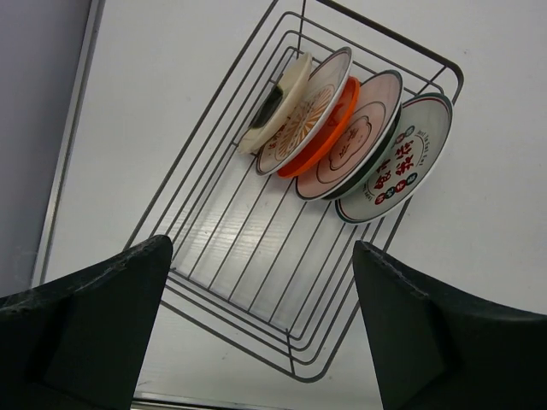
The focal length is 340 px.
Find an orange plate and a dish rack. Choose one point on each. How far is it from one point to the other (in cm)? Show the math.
Orange plate: at (320, 145), depth ≈ 36.4 cm
Dish rack: at (261, 275), depth ≈ 46.2 cm
Difference across the image ≈ 17.4 cm
Depth difference = 46.2 − 36.4 = 9.8 cm
Total distance = √(difference across the image² + depth difference²) = √(17.4² + 9.8²) = 20.0 cm
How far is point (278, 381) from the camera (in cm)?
44.5
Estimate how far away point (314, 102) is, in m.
0.38
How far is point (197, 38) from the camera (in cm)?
51.2
